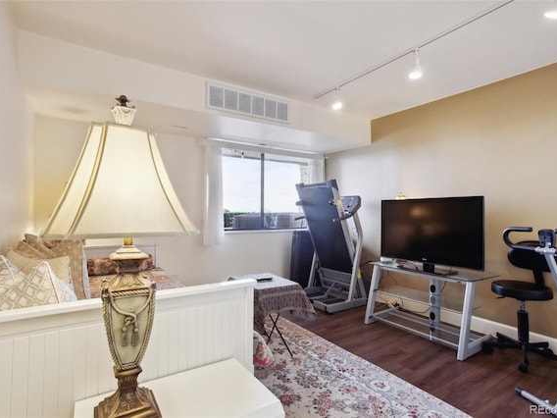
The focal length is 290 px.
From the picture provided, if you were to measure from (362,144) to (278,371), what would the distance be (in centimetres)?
323

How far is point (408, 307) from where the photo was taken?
3655 mm

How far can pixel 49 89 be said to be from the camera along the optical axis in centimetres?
237

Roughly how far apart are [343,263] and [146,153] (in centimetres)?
341

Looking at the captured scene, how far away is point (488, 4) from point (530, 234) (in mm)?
2024

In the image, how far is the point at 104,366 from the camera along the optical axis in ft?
3.55

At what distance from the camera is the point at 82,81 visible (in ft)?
7.69

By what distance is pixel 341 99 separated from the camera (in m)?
3.44

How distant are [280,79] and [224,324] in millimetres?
2443

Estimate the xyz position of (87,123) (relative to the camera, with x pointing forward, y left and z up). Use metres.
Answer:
(3.39, 2.24, 1.01)

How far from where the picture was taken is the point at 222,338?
1337 millimetres

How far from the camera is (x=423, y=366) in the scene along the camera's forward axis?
2.39 m

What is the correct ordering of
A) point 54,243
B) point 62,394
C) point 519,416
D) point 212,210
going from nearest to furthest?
1. point 62,394
2. point 519,416
3. point 54,243
4. point 212,210

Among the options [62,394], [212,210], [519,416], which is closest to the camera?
[62,394]

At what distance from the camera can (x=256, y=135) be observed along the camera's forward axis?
12.4 ft

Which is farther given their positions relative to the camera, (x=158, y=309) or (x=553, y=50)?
(x=553, y=50)

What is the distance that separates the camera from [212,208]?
3942 mm

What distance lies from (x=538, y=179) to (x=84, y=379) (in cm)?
363

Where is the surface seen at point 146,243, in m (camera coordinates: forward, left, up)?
(3.54, 1.62, -0.43)

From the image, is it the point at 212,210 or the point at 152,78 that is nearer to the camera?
the point at 152,78

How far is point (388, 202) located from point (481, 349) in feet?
5.43

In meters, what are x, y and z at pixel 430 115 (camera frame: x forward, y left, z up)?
(3.53, -1.86, 1.15)

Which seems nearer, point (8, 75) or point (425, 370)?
point (8, 75)
